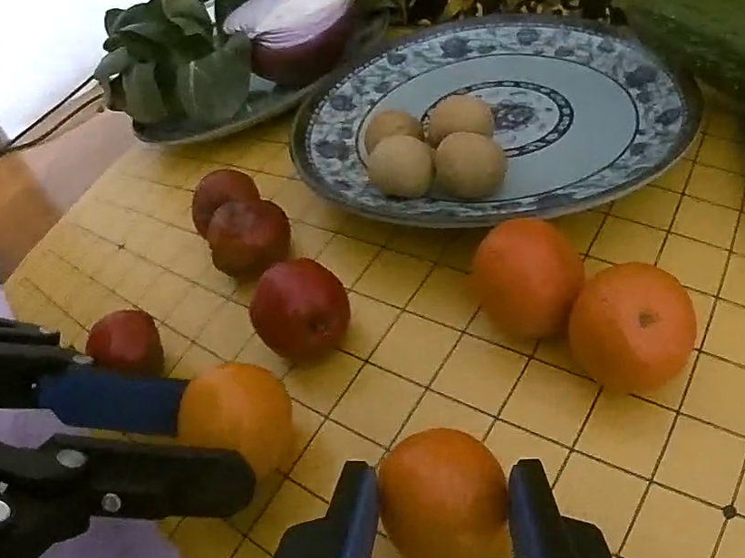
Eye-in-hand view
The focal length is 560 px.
Want the blue-patterned plate located at <593, 116> farther from the image centre? Push it from which side, right or left?
left
Would someone who claims the blue-patterned plate located at <593, 116> lies right of the image centre be mistaken?
no
